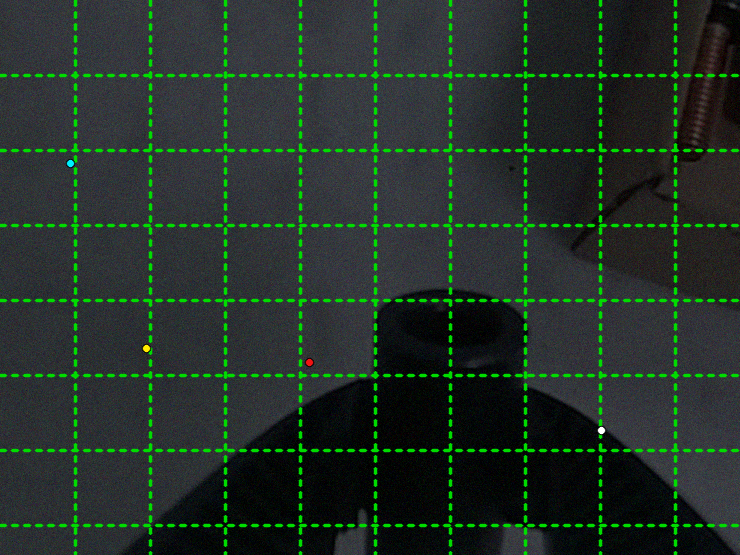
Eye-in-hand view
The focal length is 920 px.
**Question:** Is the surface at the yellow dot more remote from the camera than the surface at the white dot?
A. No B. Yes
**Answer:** B

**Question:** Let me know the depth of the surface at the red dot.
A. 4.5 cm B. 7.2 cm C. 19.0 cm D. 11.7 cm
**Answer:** C

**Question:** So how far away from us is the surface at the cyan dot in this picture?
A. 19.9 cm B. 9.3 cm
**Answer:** A

